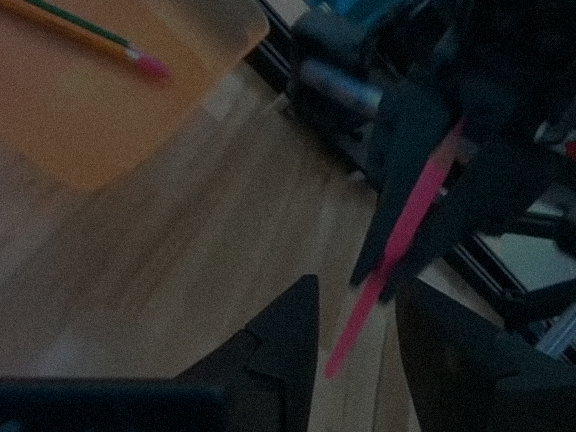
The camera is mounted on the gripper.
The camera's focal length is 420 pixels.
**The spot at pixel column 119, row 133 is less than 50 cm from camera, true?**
yes

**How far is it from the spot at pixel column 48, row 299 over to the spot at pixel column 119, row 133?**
11.4 cm

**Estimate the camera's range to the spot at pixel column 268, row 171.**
36.1 cm

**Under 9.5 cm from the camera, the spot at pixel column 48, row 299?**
no

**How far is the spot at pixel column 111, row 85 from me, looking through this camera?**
29.3 cm

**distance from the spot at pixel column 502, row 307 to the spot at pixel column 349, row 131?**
32.0 cm

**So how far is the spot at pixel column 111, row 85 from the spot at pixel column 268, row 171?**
13.1 cm

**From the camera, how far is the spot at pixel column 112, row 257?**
24.7 cm

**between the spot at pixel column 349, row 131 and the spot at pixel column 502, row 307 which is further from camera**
the spot at pixel column 502, row 307

